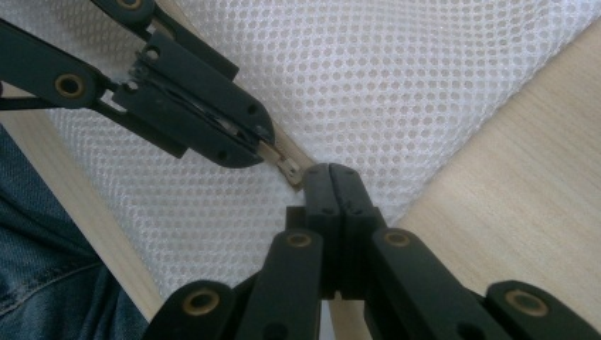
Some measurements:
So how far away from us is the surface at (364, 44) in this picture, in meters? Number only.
0.114

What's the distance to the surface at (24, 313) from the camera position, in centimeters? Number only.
18.1

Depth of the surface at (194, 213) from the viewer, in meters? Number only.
0.114

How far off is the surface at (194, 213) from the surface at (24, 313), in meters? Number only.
0.156

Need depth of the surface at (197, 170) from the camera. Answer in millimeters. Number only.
117

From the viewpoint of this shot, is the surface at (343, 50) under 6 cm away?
No.

